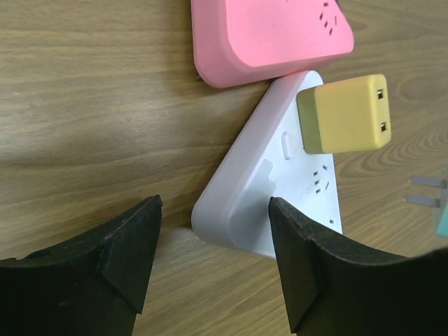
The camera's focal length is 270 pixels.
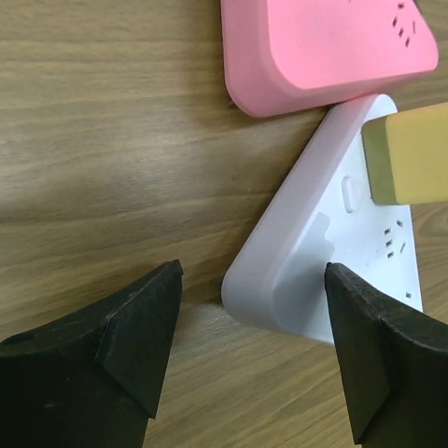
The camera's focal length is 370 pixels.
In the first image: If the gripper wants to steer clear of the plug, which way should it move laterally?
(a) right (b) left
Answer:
(b)
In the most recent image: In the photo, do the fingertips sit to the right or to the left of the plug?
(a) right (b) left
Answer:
(b)
